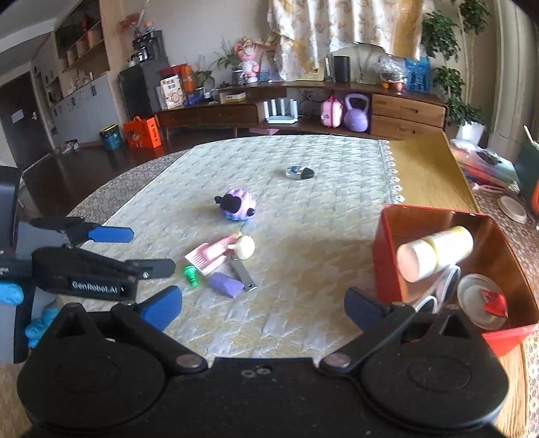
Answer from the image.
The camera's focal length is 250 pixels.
Question: If the camera faces along -z, as in OpenGL, which would have the larger z coordinate, the round lid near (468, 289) or the purple ridged toy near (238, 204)?
Answer: The round lid

Question: Pulling a string tight with the purple ridged toy as the anchor and the round lid as the far end, which way does it stretch in the image, left or right?
Answer: Right

Question: Would the round lid appear on the right or left if this photo were shown unmirrored?
Answer: Right

Question: To stretch a string straight from the camera to one object, which needs the shorter string, the round lid or the purple ridged toy?
Answer: The round lid

